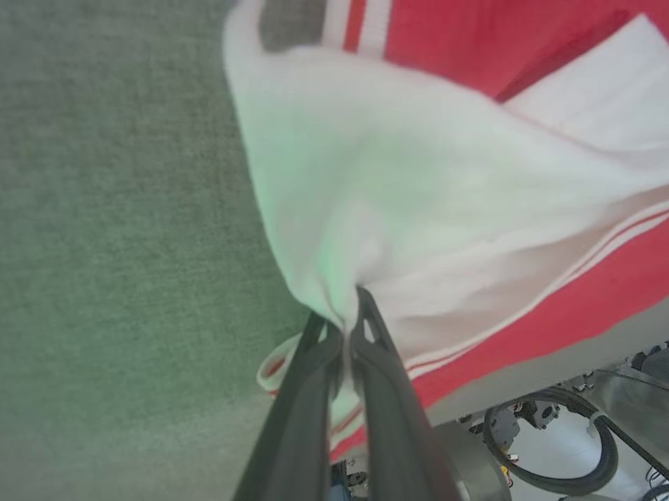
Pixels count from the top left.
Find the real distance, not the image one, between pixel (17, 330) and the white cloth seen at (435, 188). About 11.5 centimetres.
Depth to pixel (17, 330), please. About 8.7 centimetres.
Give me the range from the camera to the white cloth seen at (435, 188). About 9.5 centimetres.
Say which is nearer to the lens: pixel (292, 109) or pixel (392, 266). Pixel (292, 109).
